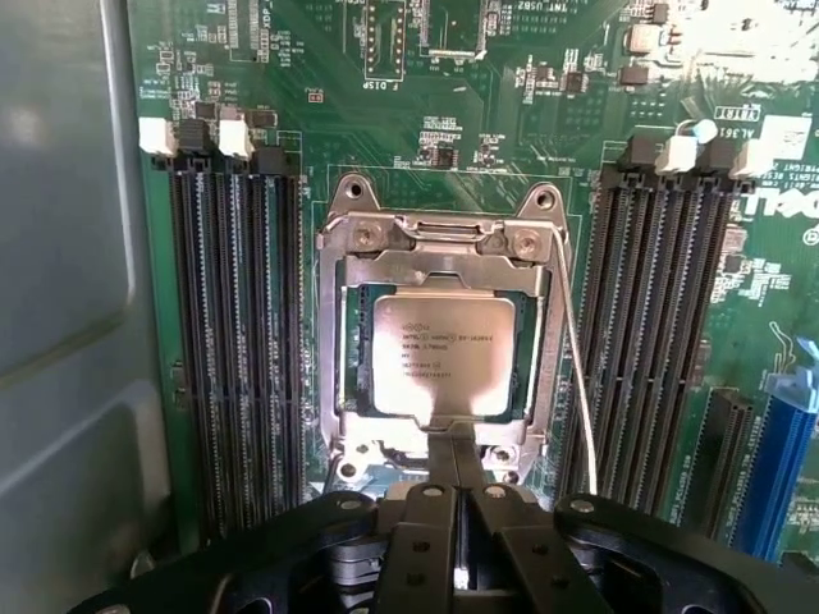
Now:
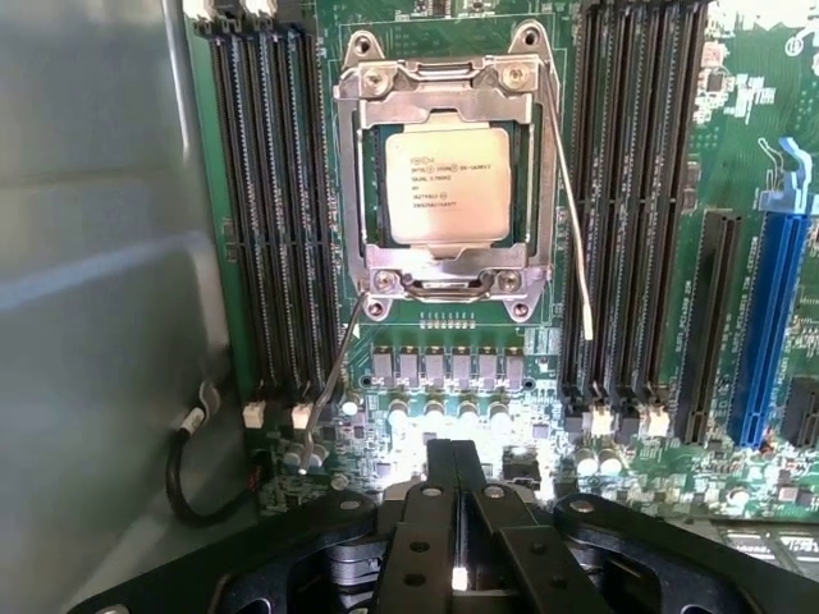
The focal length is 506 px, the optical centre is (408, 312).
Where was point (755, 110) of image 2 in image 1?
[769, 294]
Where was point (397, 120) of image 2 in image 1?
[389, 281]
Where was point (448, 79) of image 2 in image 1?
[451, 241]
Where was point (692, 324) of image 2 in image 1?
[690, 498]
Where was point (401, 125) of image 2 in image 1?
[393, 287]
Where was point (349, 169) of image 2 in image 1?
[329, 321]
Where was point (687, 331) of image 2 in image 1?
[683, 504]
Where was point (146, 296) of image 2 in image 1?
[70, 488]
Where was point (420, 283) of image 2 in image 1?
[403, 453]
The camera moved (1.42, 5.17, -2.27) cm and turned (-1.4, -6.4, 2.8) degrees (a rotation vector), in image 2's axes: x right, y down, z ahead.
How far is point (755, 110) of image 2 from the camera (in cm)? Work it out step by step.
Match in image 1: (769, 294)
Lens distortion: small
Without the rotation = (769, 294) rotated by (1.4, 6.4, -2.8) degrees = (861, 259)
Disparity in y = 259 − 110 = 149 px
Pixels from centre = 259 − 312 = -53 px
Depth = (focal length × move down − pixels from centre × move ahead) / disparity = (506 × 5.17 − (-53) × (-2.27)) / 149 = (2616.02 − 120.31) / 149 = 2495.71 / 149 = 16.7 cm
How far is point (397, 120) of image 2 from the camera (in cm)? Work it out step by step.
Match in image 1: (389, 281)
Lens distortion: small
Without the rotation = (389, 281) rotated by (1.4, 6.4, -2.8) degrees = (444, 268)
Disparity in y = 268 − 120 = 148 px
Pixels from centre = 268 − 312 = -44 px
Depth = (focal length × move down − pixels from centre × move ahead) / disparity = (506 × 5.17 − (-44) × (-2.27)) / 148 = (2616.02 − 99.88) / 148 = 2516.14 / 148 = 17.0 cm
